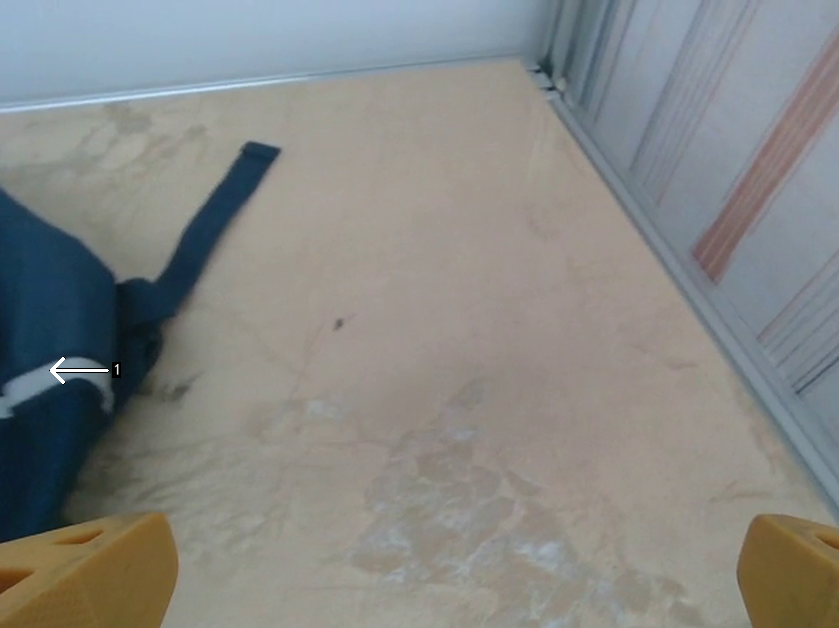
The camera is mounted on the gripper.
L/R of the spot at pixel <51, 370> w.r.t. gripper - Left.
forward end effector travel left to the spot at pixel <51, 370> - 12.7 centimeters.
